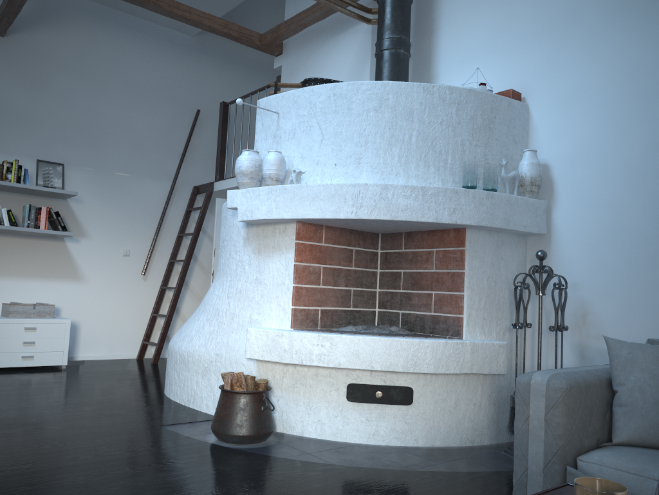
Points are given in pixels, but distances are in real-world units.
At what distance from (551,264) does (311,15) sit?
3237mm

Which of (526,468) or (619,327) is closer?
(526,468)

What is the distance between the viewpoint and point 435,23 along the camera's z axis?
480 cm

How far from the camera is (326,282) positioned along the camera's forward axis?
391cm

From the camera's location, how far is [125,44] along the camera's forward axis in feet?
23.1

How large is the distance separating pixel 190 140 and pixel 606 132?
5.32 meters

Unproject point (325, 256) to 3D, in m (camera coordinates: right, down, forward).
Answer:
(-0.02, 0.06, 3.92)

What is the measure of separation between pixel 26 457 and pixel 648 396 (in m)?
2.94

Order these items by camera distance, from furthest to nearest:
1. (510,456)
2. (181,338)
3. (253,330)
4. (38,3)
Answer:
(38,3) > (181,338) > (253,330) > (510,456)

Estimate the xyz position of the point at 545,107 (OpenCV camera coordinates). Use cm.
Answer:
(149, -97, 394)

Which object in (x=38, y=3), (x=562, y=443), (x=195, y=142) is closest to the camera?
(x=562, y=443)

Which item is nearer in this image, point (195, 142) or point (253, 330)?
point (253, 330)

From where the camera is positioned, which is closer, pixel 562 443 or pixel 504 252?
pixel 562 443

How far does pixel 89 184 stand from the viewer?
265 inches

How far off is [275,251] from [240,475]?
1.56 meters

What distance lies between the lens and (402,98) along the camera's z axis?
146 inches

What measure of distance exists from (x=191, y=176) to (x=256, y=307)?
4.07m

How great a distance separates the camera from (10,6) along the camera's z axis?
549 cm

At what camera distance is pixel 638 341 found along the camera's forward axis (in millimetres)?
3342

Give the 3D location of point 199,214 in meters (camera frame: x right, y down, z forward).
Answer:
(-1.60, -0.41, 7.05)

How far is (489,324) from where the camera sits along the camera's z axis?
3.71 m

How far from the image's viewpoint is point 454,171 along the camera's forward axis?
12.2ft

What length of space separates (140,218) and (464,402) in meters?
4.93
